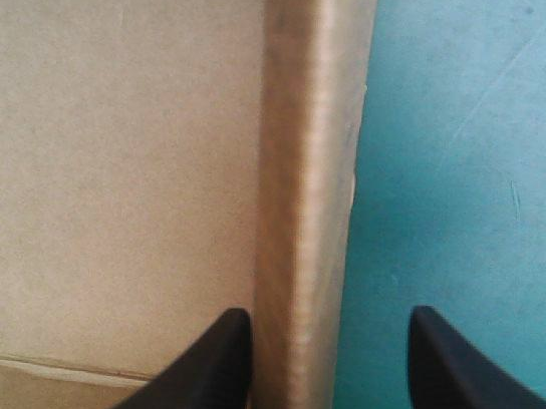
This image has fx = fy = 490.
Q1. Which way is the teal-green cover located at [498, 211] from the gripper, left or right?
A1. In the photo, the teal-green cover located at [498, 211] is found to the right of the gripper.

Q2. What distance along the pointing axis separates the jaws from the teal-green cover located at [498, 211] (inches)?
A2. In the pointing direction, the distance still to close between the jaws and the teal-green cover located at [498, 211] is 1.8 inches.

